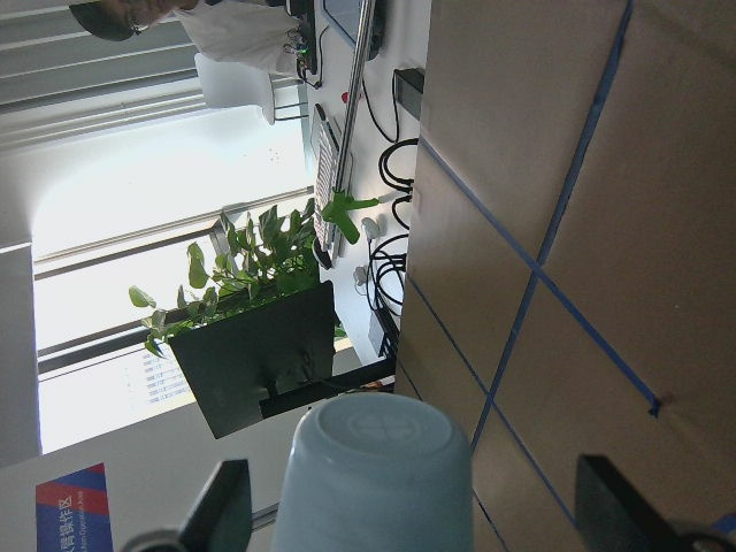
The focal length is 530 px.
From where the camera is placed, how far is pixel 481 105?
505 millimetres

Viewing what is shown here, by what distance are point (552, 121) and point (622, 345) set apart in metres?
0.19

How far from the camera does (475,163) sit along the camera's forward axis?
54.4cm

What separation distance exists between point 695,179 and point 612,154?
66mm

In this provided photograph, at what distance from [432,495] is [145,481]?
2.66m

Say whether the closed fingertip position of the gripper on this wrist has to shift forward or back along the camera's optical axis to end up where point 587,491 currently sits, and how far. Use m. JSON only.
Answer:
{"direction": "back", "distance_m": 0.022}

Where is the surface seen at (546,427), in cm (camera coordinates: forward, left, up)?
(57.2, -18.9, -16.2)

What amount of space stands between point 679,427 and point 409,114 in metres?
0.58

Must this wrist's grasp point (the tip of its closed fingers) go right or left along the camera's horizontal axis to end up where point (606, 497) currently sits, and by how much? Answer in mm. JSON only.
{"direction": "right", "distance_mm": 44}

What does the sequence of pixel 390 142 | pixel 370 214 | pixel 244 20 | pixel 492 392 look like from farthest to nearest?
pixel 244 20
pixel 370 214
pixel 390 142
pixel 492 392

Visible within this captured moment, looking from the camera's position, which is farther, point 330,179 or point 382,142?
point 330,179

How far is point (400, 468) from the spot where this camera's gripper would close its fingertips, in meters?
0.02

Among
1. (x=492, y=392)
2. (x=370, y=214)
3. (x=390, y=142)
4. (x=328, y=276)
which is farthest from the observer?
(x=328, y=276)

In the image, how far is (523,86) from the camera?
0.44 meters

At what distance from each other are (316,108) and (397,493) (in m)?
1.19

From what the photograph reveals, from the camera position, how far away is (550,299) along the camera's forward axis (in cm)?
49.6

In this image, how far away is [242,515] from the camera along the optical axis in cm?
13.6

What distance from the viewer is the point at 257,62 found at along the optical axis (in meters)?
1.52

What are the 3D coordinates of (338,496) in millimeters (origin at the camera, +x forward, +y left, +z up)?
(145, 9, -60)

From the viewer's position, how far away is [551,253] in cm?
47.4

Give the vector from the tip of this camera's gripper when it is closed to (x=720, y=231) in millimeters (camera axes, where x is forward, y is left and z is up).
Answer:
(158, -197, 84)

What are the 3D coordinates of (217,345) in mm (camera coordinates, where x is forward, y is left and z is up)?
(1006, 287, -131)

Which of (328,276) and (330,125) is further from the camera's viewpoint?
(328,276)

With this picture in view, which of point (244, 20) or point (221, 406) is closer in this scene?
point (221, 406)

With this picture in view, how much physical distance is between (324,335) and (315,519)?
3.296 ft

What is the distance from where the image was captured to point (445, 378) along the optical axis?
80.0 cm

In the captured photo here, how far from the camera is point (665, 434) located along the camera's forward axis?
1.349 ft
